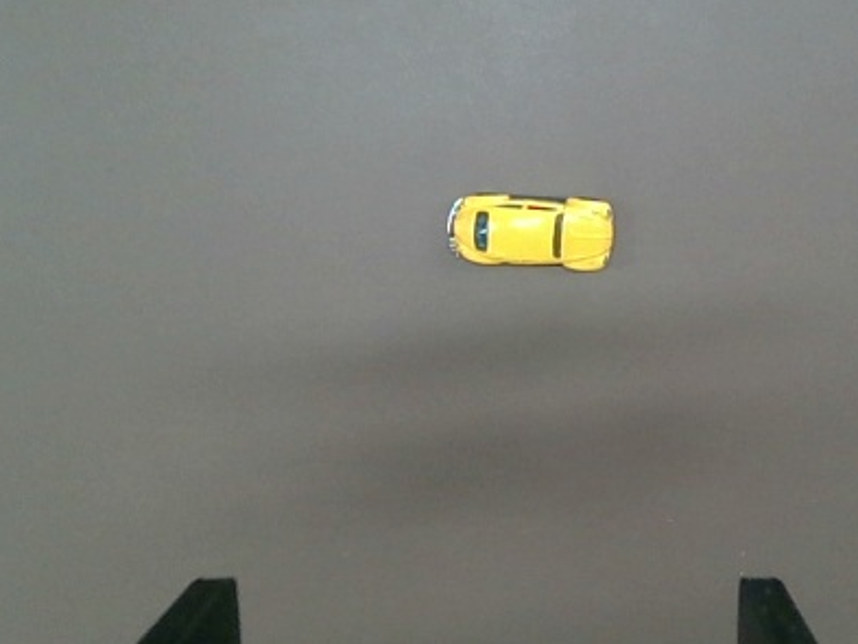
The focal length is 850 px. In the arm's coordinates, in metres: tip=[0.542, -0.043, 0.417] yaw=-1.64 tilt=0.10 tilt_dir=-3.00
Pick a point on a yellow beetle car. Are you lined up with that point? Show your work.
Yellow beetle car: at (492, 228)
Going straight down, the gripper lands at: (518, 261)
Error right in the picture ≈ -0.017 m
Error up in the picture ≈ 0.023 m
Picture right, in the arm's axes = (cos(yaw), sin(yaw)) = (cos(-1.64), sin(-1.64)) = (-0.069, -0.998)
Picture up, in the arm's axes = (-sin(yaw), cos(yaw)) = (0.998, -0.069)
Move = error right × picture right + error up × picture up = -0.017 × (-0.069, -0.998) + 0.023 × (0.998, -0.069) = (0.024, 0.015) m
New position = tip + move = (0.542, -0.043) + (0.024, 0.015) = (0.566, -0.028) m
Distance to move = √(0.024² + 0.015²) = 0.028 m
Lined up (within 0.02 m)? 0.028 ≥ 0.02, so no
